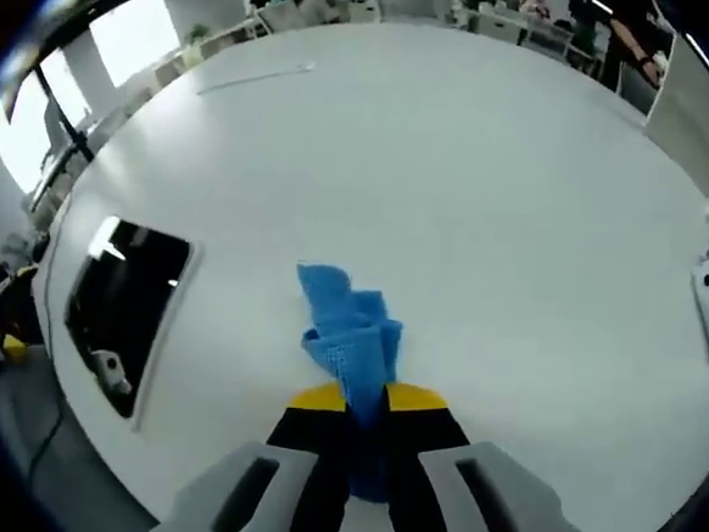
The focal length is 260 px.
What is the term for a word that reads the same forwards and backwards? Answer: Such a word is called a palindrome.
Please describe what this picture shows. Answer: A gripper with yellow-tipped jaws holds a piece of blue fabric over a large white table in a bright room, with a glossy black panel to the left and people in the background.
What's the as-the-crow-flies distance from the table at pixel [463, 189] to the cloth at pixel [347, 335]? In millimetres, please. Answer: approx. 149 millimeters
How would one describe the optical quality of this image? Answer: Wide-angle distortion, slightly soft, with overexposed windows.
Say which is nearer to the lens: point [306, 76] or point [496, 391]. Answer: point [496, 391]
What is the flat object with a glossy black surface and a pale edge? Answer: It appears to be a flat device or panel with a shiny, reflective black surface.
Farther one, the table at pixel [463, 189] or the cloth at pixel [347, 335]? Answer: the table
